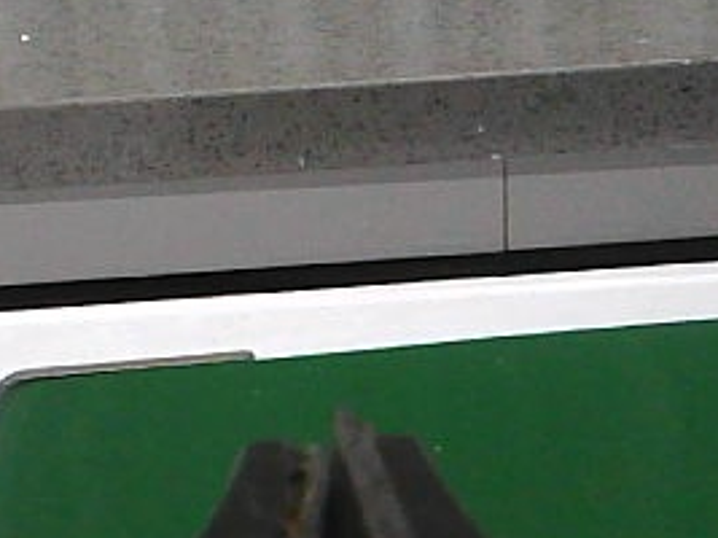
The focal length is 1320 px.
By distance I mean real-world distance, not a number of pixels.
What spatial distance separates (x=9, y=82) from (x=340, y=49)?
151 millimetres

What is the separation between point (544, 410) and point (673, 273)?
0.243 metres

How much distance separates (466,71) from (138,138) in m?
0.144

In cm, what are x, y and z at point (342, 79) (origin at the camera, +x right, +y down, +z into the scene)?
(-0.7, -8.2, 56.5)

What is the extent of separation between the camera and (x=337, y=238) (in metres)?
0.596

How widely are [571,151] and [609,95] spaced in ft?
0.098

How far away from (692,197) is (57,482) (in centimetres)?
34.7

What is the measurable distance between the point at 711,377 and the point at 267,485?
0.293 meters

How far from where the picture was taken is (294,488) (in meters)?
0.106

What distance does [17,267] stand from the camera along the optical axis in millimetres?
595

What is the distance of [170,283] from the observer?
60.2cm

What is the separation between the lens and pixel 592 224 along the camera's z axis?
1.967 ft

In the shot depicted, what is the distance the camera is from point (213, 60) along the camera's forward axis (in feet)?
1.971

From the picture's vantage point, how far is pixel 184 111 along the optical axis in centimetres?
56.0

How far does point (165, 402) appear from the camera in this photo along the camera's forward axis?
383mm

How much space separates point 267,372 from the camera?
394 millimetres

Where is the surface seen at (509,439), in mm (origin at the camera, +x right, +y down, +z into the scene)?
(40, 46, 356)

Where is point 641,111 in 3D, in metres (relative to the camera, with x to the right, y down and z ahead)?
(0.121, -0.068, 0.569)
